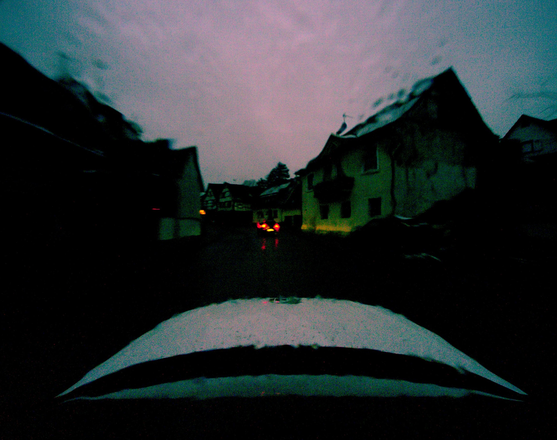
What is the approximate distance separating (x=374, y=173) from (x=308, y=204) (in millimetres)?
8820

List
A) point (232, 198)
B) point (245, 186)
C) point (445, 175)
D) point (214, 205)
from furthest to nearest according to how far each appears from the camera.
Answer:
point (214, 205)
point (245, 186)
point (232, 198)
point (445, 175)

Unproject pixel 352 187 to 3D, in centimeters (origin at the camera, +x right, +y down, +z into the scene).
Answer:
(526, -227, 1559)

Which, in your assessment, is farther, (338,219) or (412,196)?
(338,219)

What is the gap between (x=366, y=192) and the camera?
14.4 meters

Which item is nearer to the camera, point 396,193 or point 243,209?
point 396,193

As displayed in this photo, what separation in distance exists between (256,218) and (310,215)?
2272cm

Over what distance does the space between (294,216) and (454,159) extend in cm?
2196

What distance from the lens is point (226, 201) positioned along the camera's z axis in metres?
44.7

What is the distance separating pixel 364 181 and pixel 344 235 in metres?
4.36

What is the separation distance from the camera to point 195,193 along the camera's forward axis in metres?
13.3

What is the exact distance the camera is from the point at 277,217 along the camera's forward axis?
36.4 metres

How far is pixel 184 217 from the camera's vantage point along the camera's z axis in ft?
37.9

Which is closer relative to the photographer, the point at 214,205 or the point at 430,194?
the point at 430,194

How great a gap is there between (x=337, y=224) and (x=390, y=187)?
18.2ft

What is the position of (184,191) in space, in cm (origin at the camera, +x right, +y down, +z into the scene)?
(-541, -150, 1149)

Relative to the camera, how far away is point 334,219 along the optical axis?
57.7ft

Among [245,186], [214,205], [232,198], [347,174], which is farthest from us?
[214,205]

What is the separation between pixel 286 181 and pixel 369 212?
28.0 meters

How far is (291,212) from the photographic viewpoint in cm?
3341

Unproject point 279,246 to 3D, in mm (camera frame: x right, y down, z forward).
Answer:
(-155, 1541, 11745)

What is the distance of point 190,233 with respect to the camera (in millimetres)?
12609

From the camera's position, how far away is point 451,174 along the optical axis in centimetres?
1340
